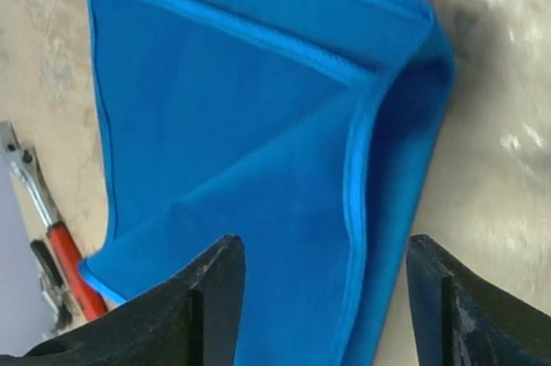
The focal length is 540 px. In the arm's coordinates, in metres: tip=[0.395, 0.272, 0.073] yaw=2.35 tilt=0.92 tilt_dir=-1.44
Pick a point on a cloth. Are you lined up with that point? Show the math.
Cloth: at (274, 59)
Where the gripper would land if lowered straight down: (447, 188)
Offset right in the picture ≈ -0.082 m
Offset up in the picture ≈ 0.035 m
Picture right, in the arm's axes = (cos(yaw), sin(yaw)) = (cos(2.35), sin(2.35)) = (-0.703, 0.711)
Picture up, in the arm's axes = (-sin(yaw), cos(yaw)) = (-0.711, -0.703)
Move = offset right × picture right + offset up × picture up = -0.082 × (-0.703, 0.711) + 0.035 × (-0.711, -0.703) = (0.033, -0.083) m
Goal = tip + move = (0.395, 0.272) + (0.033, -0.083) = (0.428, 0.189) m
Length of the move = √(0.033² + (-0.083)²) = 0.089 m
Lined up (within 0.02 m)? 0.089 ≥ 0.02, so no
